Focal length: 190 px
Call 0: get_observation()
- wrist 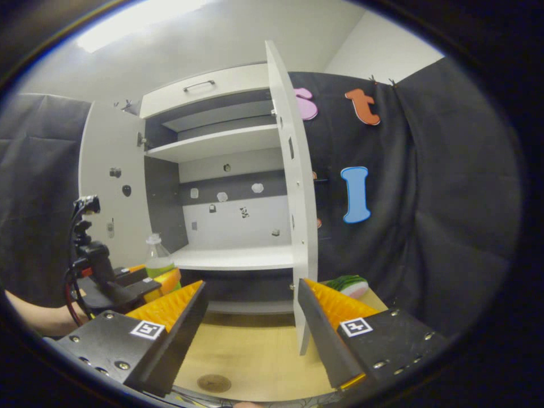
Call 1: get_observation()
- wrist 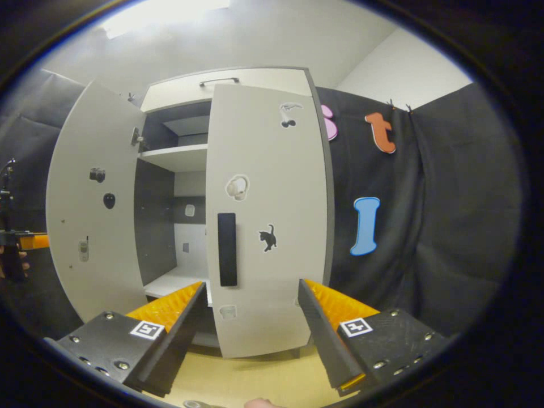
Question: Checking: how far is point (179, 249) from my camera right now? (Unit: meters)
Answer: roughly 0.683 m

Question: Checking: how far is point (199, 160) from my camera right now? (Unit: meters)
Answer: roughly 0.541 m

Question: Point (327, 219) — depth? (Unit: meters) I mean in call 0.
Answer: roughly 0.889 m

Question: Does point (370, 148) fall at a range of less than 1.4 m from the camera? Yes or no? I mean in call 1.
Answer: yes

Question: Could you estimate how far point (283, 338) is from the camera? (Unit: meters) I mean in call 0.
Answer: roughly 0.529 m

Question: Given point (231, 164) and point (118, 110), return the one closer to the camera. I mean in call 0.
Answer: point (118, 110)

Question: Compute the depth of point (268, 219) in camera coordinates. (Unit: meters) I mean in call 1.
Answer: roughly 0.380 m

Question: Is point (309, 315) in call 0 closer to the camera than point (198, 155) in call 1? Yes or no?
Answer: yes

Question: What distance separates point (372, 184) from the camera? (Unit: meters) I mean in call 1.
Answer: roughly 0.797 m

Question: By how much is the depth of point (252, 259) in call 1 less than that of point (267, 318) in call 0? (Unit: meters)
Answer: 0.307 m

